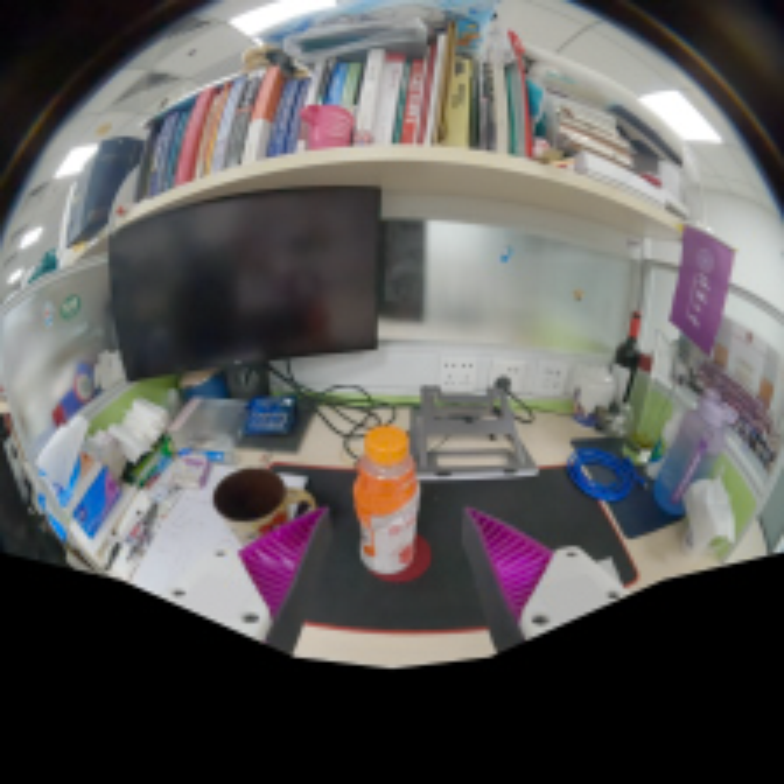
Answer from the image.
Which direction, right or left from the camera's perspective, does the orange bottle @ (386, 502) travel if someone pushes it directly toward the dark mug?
left
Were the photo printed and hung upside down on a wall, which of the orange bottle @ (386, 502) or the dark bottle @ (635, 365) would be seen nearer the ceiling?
the orange bottle
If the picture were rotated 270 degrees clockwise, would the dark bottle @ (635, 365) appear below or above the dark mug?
above
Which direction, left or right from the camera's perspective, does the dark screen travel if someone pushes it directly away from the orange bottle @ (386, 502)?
left
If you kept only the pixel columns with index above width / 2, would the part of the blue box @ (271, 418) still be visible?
no
